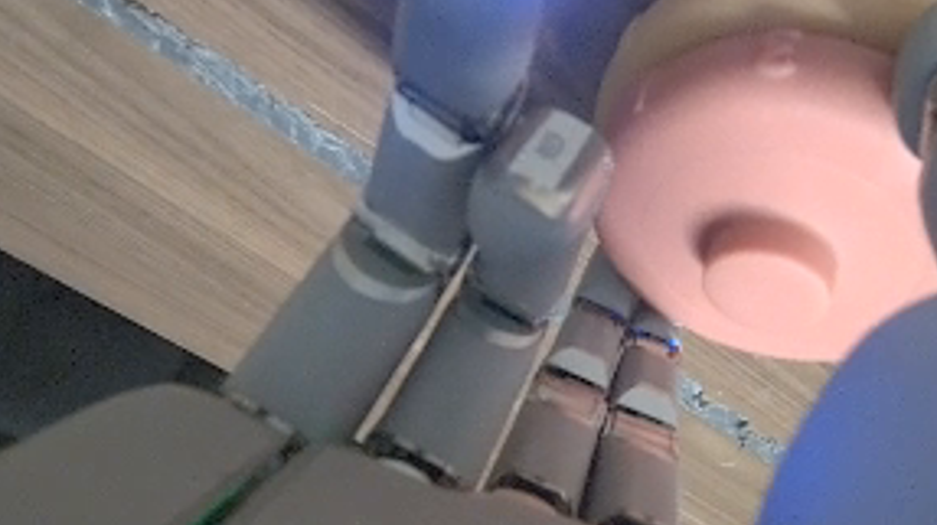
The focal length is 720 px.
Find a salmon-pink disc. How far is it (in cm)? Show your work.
Location: (765, 233)
Edge pixels: (727, 37), (791, 357)
Span in the image = √((791 − 727)² + (357 − 37)²) = 326 px
True span ≈ 6.6 cm
Distance = focal length × true span ÷ span in the image = 720 × 6.6 ÷ 326 = 14.6 cm
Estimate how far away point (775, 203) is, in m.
0.131
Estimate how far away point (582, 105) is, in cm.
17.9
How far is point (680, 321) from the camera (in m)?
0.163
